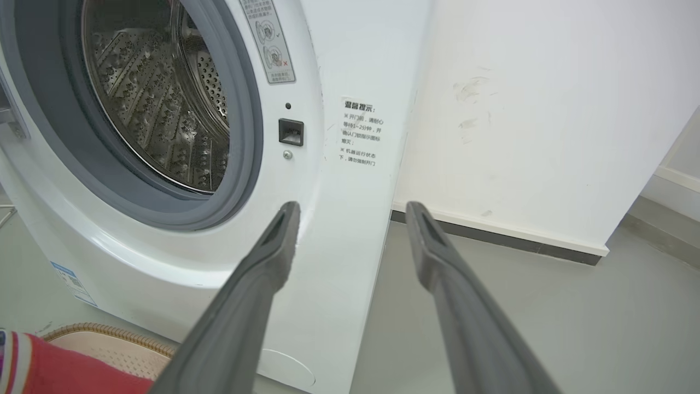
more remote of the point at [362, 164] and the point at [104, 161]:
The point at [104, 161]
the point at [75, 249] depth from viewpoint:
424 mm
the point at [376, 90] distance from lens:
185 mm
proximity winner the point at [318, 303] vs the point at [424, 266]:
The point at [424, 266]
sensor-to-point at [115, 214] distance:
378 mm
